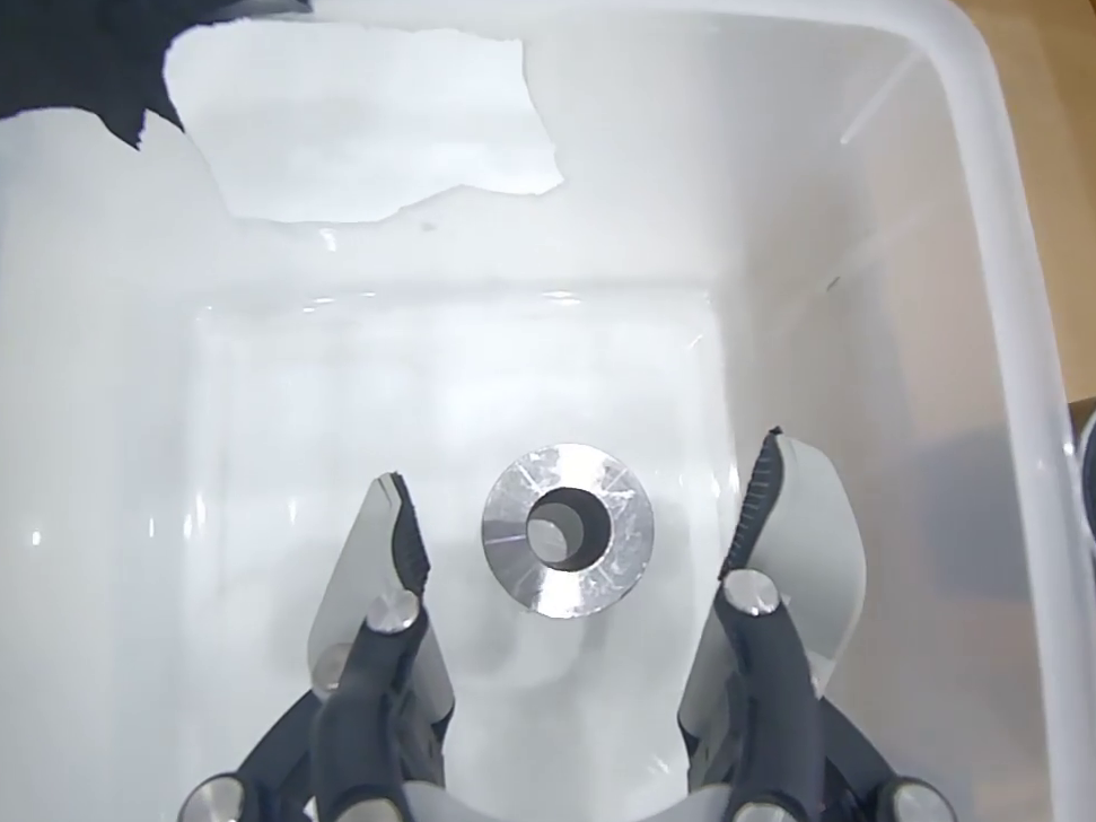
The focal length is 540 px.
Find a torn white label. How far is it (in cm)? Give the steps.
Position in the image: (336, 122)
Edge pixels: (183, 121), (540, 121)
Span in pixels = 540 - 183 = 357 px
Real span ~ 7.0 cm
Depth = focal length * real span / span in pixels = 540 * 7.0 / 357 = 10.6 cm
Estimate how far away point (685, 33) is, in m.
0.09
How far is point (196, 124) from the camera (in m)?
0.10
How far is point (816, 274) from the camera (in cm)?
13.4
